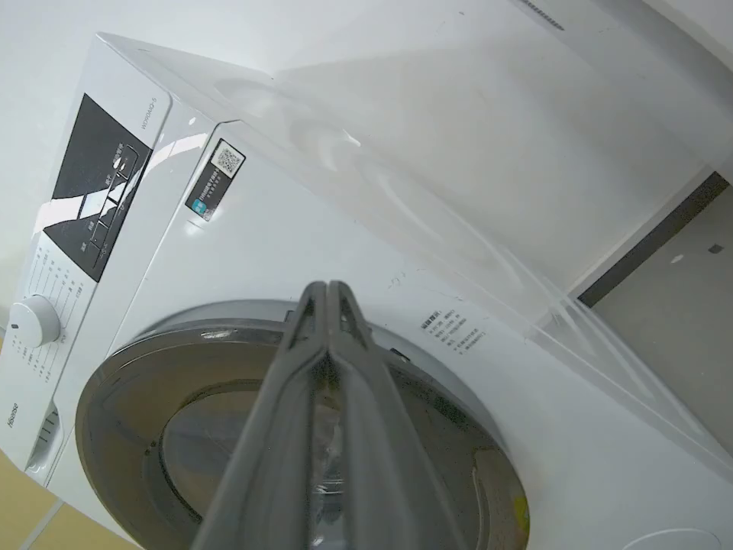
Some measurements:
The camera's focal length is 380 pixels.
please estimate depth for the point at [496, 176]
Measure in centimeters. I'd estimate 78.9 centimeters.
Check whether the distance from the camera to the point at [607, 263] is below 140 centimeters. Yes.
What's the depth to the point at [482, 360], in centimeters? 34.4 centimeters or so.
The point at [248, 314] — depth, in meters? Approximately 0.318 meters.
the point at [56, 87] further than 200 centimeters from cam No.
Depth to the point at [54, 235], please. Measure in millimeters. I'd estimate 338 millimeters.
